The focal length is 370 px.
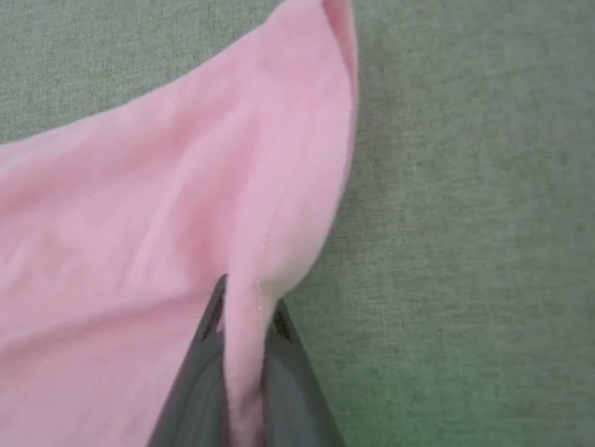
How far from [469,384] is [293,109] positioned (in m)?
0.082

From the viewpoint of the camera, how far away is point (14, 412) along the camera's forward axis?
0.313 ft

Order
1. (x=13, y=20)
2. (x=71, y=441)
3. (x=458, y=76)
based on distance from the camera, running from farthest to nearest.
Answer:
1. (x=13, y=20)
2. (x=458, y=76)
3. (x=71, y=441)

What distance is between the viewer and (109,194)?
108 millimetres

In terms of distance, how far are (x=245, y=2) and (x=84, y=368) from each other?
130 millimetres

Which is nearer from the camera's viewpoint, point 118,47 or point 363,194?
point 363,194

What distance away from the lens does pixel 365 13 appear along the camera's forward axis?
0.405ft

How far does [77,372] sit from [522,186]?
131 millimetres

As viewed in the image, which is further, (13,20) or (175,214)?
(13,20)

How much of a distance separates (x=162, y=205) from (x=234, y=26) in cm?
6.9

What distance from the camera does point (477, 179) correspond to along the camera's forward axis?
106 mm

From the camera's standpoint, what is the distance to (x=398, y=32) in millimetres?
120

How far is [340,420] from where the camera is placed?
0.097 metres

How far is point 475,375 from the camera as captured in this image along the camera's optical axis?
0.096 meters

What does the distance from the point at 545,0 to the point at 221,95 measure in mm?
100

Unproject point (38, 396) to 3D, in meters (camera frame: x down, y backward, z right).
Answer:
(0.050, -0.096, -0.074)

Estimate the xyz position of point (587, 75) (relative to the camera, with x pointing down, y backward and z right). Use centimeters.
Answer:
(-4.0, -11.1, 7.9)

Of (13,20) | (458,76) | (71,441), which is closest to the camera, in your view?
(71,441)

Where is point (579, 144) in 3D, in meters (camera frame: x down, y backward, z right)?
(-0.020, -0.106, 0.073)

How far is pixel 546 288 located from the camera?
0.099 metres

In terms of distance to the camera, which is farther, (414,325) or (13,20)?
(13,20)

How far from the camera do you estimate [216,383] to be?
6.6 centimetres

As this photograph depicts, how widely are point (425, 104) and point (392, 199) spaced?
0.098ft
